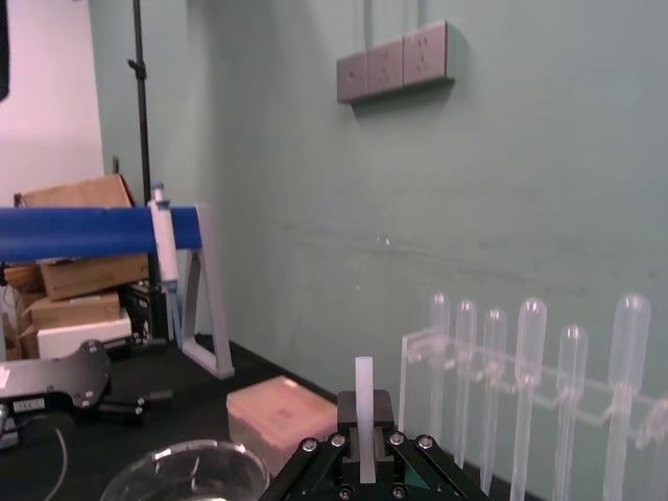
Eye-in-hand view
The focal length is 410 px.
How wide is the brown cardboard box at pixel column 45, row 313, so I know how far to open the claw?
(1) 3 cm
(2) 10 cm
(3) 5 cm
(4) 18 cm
(2)
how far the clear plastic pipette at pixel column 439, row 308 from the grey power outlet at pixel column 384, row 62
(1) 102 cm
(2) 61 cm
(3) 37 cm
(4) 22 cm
(2)
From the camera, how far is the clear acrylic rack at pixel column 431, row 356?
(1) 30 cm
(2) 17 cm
(1)
